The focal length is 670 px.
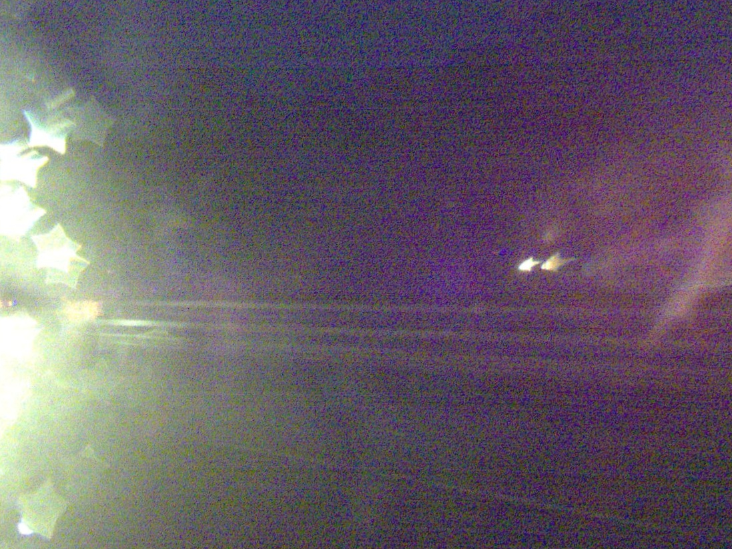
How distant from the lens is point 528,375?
33.5ft

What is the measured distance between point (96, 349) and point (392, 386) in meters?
8.09

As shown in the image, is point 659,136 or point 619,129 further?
point 619,129

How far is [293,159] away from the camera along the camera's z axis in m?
51.8

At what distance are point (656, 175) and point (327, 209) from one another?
57.8 feet

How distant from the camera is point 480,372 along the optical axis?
34.9 ft

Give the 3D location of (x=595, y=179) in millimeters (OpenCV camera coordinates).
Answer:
(11886, -4866, 37997)

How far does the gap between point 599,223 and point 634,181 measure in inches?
102

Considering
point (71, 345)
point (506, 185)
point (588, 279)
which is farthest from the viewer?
point (506, 185)

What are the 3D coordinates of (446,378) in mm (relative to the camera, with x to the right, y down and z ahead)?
(1320, 1724, 11766)

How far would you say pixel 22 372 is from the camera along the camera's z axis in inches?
539

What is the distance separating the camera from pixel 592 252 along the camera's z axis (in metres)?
38.0

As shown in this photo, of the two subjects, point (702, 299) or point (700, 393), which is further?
point (702, 299)

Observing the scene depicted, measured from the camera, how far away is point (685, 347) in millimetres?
9554

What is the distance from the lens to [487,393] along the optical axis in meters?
10.8

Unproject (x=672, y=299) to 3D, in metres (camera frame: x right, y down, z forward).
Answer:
(4.57, 0.37, 11.14)

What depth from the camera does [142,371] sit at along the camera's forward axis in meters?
14.1

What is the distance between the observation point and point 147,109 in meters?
2.09

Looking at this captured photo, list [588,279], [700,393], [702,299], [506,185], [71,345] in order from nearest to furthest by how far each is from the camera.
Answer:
1. [700,393]
2. [702,299]
3. [71,345]
4. [588,279]
5. [506,185]

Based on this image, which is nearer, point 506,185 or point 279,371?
point 279,371

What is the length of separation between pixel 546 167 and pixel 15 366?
32309mm

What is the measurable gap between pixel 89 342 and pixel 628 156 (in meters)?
30.0

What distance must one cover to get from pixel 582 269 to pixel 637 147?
6564 millimetres
